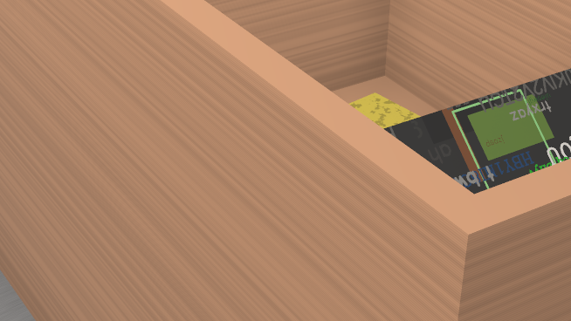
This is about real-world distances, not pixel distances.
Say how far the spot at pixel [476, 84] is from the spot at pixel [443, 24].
~0.042 m
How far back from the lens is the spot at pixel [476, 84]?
~0.685 m
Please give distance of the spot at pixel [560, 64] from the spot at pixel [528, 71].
~0.025 m
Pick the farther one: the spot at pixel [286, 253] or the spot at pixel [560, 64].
the spot at pixel [560, 64]
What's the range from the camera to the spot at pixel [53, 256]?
~0.495 m
